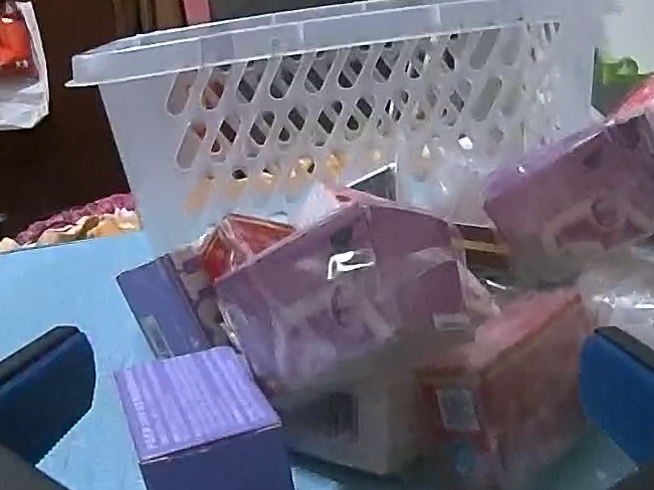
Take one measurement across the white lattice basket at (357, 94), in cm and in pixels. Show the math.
Actual span ≈ 24.3 cm
Edge pixels: (116, 140), (588, 97)
Span in the image = √((588 − 116)² + (140 − 97)²) = 474 px
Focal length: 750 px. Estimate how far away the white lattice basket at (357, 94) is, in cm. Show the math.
Distance = focal length × actual span ÷ span in the image = 750 × 24.3 ÷ 474 = 38.4 cm
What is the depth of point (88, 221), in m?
1.36
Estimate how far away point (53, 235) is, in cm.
131.3
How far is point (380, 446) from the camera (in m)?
0.21
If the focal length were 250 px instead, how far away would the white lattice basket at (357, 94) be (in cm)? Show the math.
Distance = focal length × actual span ÷ span in the image = 250 × 24.3 ÷ 474 = 12.8 cm
